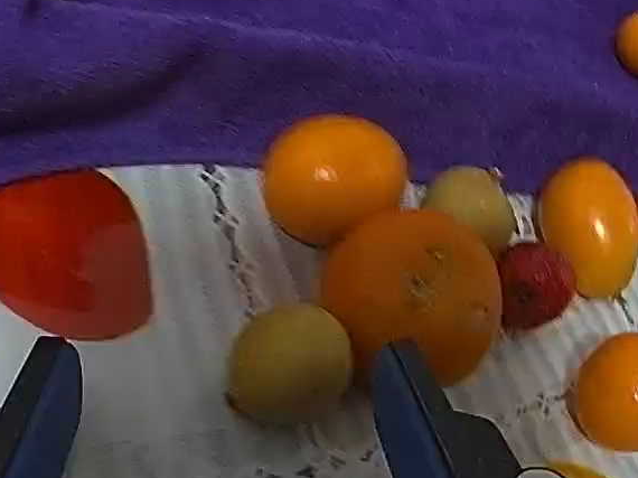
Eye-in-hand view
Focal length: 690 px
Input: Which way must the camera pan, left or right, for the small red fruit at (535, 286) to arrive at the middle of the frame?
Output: right
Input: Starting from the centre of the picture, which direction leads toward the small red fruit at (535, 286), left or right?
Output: right
